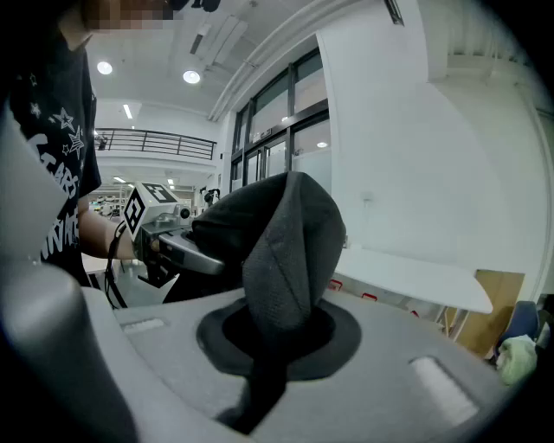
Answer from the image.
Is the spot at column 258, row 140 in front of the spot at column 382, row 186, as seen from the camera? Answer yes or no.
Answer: no
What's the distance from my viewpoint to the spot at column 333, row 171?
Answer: 4.2 ft
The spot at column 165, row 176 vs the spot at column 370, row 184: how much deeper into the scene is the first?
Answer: 11.2 ft
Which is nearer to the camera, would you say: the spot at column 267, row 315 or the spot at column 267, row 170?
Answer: the spot at column 267, row 315
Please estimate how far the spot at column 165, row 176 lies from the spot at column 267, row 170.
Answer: 16.3 ft
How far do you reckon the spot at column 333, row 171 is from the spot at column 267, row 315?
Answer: 4.8 ft
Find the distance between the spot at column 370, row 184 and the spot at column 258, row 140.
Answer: 8.4 ft
